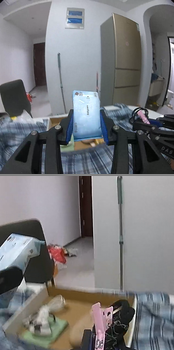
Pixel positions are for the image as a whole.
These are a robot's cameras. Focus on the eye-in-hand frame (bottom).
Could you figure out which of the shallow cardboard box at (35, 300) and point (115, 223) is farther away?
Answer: Point (115, 223) is farther.
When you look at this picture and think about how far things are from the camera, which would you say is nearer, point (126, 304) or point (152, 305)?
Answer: It looks like point (126, 304) is nearer.
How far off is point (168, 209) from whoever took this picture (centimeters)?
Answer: Around 114.4 cm.
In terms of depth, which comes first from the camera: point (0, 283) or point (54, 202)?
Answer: It's point (0, 283).
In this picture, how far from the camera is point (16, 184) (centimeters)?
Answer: Somewhere near 206.7 cm.
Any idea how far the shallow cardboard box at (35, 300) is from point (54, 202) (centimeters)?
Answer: Close to 297.1 cm.
